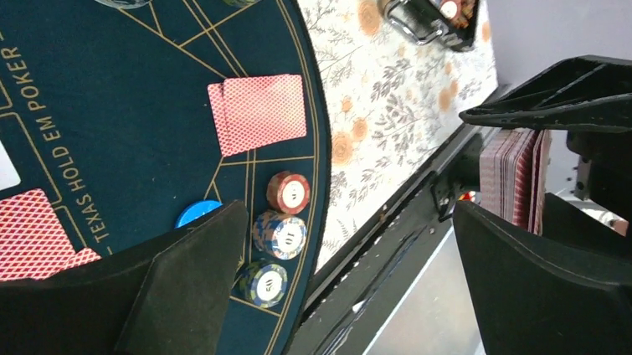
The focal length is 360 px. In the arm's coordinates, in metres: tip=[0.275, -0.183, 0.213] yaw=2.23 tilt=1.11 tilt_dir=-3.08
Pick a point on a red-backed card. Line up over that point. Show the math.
Red-backed card: pixel (35, 245)
Spot straight below the gripper: (164, 174)
Gap right in the image ≈ -0.077 m
Gap up in the image ≈ -0.040 m
Image right, in the arm's axes = (cos(yaw), sin(yaw)) = (cos(2.23), sin(2.23)) = (-0.612, 0.790)
Image up, in the arm's axes = (-sin(yaw), cos(yaw)) = (-0.790, -0.612)
Move = gap right · image right + gap up · image up = -0.077 · (-0.612, 0.790) + (-0.040) · (-0.790, -0.612) = (0.079, -0.036) m
Goal = tip + move = (0.275, -0.183) + (0.079, -0.036) = (0.354, -0.219) m
Length of the move = √(0.079² + (-0.036)²) = 0.087 m
Lined up to begin with (within 0.02 m)? 0.087 ≥ 0.02, so no
